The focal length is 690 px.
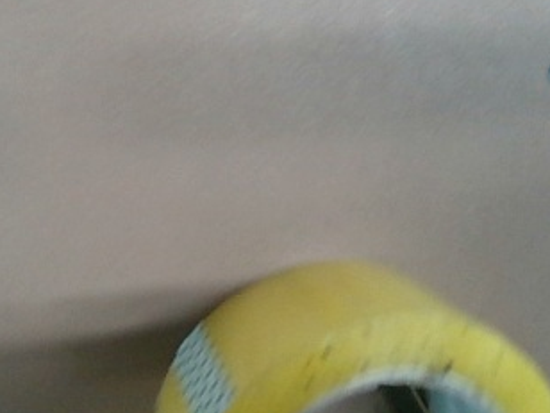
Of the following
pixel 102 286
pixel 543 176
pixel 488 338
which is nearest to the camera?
pixel 488 338

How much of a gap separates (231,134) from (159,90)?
25 mm

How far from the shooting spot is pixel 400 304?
18.2 cm

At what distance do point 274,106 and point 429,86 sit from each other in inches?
1.96

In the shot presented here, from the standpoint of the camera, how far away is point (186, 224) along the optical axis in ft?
0.66

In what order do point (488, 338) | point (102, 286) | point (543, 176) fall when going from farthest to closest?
point (543, 176) → point (102, 286) → point (488, 338)

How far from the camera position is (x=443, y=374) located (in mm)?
175

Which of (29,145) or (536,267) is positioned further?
(536,267)

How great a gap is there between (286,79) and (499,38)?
0.07 metres

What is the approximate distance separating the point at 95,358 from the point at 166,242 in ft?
0.13

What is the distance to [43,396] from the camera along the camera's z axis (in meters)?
0.20

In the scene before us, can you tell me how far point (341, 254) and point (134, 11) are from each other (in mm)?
96

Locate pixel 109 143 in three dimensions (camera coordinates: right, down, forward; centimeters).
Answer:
(-4.7, -1.8, 19.1)

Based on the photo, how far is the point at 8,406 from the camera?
0.20m

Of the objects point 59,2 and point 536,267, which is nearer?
point 59,2

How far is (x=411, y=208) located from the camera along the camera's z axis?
0.22 meters

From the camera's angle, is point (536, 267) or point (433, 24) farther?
point (536, 267)

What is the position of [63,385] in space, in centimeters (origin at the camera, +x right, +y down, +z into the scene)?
(-6.2, 5.2, 20.1)

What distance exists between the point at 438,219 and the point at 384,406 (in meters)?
0.09

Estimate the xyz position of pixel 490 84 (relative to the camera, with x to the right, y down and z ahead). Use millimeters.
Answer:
(67, -38, 220)

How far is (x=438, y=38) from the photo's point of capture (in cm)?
21.2

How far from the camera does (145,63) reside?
189 mm

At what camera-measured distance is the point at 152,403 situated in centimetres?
21.0
